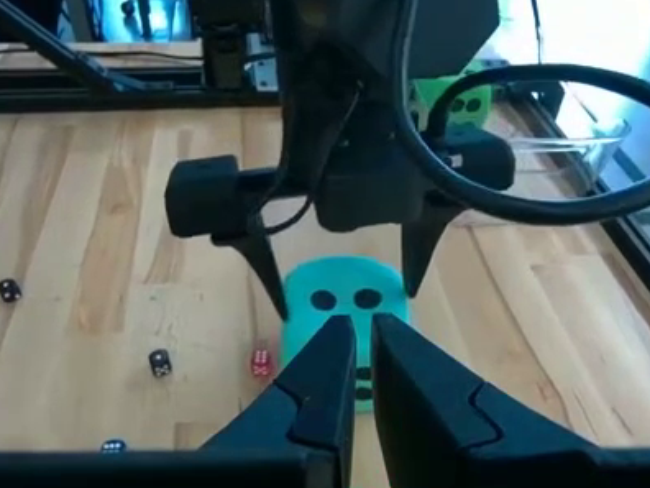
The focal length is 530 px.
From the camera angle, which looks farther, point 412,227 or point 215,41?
point 215,41

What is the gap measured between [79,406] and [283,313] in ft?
0.535

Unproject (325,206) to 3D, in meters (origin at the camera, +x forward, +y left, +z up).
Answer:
(0.232, 0.000, 0.016)

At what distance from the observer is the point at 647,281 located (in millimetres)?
475

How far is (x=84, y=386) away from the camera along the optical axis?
1.223ft

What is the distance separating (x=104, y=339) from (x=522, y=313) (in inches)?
13.21

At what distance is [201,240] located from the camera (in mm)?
486

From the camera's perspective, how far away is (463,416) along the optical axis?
65mm

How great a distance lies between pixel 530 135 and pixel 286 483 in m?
0.676

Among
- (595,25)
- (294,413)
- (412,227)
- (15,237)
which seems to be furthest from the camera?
(595,25)

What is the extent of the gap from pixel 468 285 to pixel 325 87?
0.271 meters

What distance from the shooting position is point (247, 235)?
0.282 metres

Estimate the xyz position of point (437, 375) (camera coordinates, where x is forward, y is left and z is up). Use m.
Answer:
(0.077, -0.016, -0.019)

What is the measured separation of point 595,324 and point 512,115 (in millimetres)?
327

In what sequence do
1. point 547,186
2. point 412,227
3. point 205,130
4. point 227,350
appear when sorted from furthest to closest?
1. point 205,130
2. point 547,186
3. point 227,350
4. point 412,227

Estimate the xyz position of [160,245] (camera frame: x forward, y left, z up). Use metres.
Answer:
(0.478, 0.148, -0.001)

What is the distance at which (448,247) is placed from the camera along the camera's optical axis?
498 millimetres

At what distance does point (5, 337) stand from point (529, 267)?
1.436 feet

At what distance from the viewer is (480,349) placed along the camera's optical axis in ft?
1.368

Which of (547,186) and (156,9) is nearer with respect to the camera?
(547,186)

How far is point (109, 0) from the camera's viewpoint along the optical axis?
2.707 metres

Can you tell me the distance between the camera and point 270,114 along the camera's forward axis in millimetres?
649

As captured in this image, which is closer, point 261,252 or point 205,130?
point 261,252
